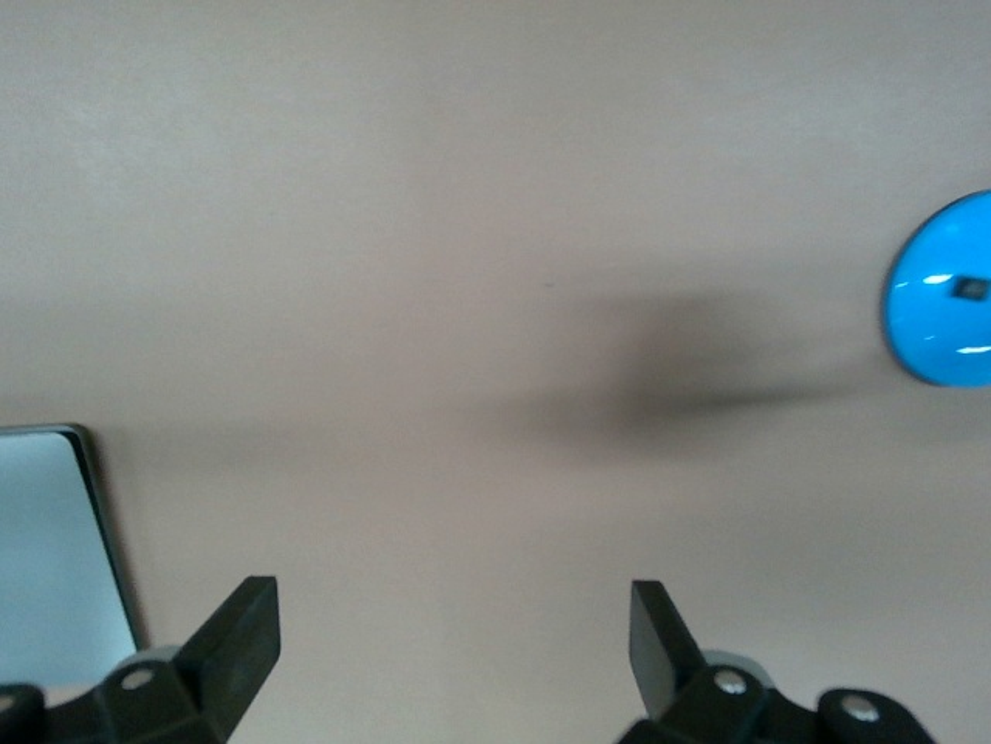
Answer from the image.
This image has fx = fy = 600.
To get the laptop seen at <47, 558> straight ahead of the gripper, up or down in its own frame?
It's down.

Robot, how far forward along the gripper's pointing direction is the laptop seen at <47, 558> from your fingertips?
26.0 cm ahead.

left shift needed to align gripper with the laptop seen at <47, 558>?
Yes.

